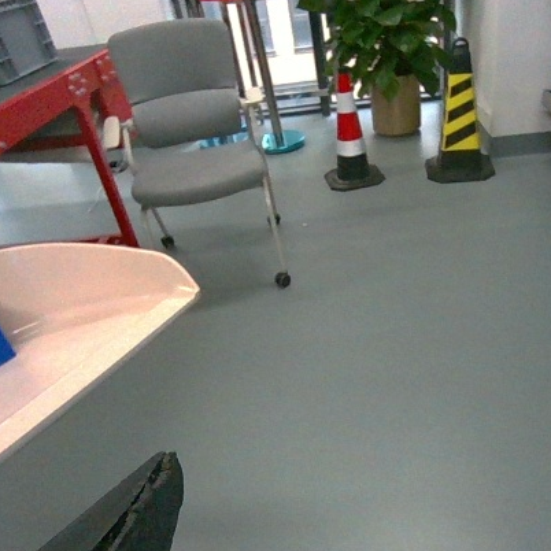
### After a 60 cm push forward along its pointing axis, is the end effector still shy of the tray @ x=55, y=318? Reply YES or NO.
NO

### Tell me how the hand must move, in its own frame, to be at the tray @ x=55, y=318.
left 0.222 m, then down 0.116 m, then forward 0.257 m

